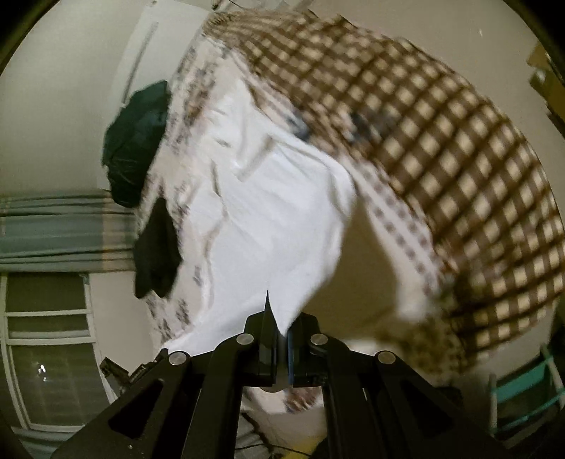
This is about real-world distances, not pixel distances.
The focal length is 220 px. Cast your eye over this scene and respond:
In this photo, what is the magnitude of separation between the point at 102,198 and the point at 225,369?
2.408 metres

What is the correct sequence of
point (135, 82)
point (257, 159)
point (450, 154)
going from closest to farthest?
point (450, 154)
point (257, 159)
point (135, 82)

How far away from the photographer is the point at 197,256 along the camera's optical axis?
0.546m

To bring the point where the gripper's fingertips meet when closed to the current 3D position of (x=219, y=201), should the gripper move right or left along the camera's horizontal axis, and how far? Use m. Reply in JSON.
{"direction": "left", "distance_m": 0.136}

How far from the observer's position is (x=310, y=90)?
26.5 centimetres

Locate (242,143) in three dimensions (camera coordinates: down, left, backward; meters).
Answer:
(-0.179, 0.075, -0.380)

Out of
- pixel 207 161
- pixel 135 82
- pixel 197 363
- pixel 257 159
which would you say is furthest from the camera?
pixel 135 82

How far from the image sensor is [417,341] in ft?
0.613

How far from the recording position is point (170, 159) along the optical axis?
2.613 ft

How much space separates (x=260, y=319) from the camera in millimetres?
98

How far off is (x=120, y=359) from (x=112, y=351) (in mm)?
91

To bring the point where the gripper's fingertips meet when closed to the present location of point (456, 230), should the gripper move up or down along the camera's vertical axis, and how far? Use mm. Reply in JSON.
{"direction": "up", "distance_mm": 44}

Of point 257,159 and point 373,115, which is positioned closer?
point 373,115

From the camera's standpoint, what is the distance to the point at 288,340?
0.085 metres

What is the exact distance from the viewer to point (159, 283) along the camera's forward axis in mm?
784

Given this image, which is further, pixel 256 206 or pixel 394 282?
pixel 256 206

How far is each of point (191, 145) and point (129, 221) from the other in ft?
5.259

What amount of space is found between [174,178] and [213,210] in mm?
391

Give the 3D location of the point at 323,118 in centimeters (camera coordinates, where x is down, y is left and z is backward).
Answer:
(-16.0, -5.3, -25.6)

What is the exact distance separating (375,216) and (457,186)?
0.315 ft

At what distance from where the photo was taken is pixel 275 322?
96 mm

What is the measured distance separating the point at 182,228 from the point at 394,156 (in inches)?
24.40

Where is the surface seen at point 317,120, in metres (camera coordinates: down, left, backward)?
(-0.160, -0.047, -0.263)

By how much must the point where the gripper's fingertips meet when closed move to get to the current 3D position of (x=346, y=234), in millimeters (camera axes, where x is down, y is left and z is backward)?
(-41, -72, -116)

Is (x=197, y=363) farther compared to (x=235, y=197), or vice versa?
(x=235, y=197)

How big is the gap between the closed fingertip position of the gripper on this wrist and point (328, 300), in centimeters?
15.3

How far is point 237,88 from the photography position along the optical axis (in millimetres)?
405
